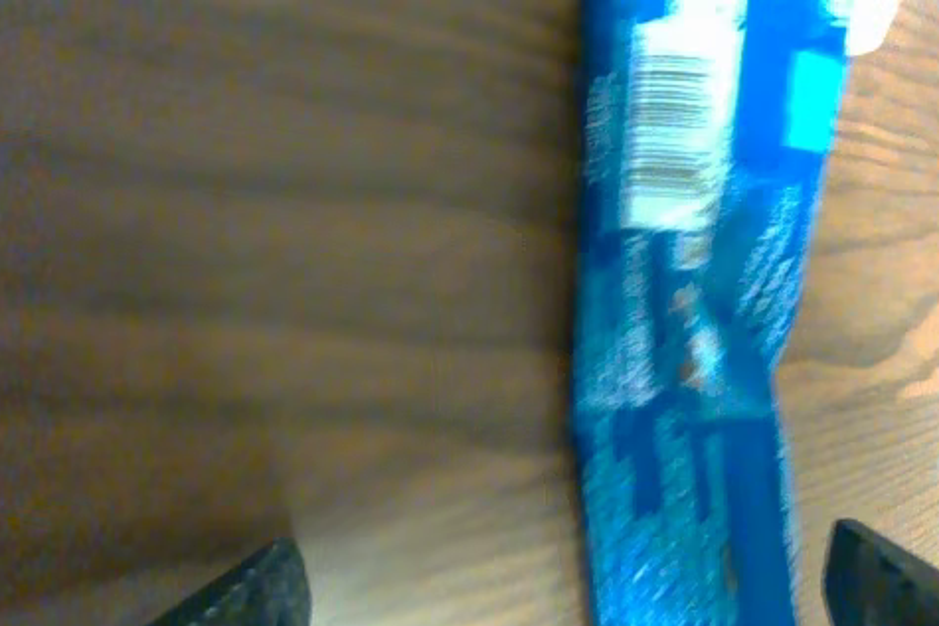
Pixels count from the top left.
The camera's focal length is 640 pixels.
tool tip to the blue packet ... 10.0 centimetres
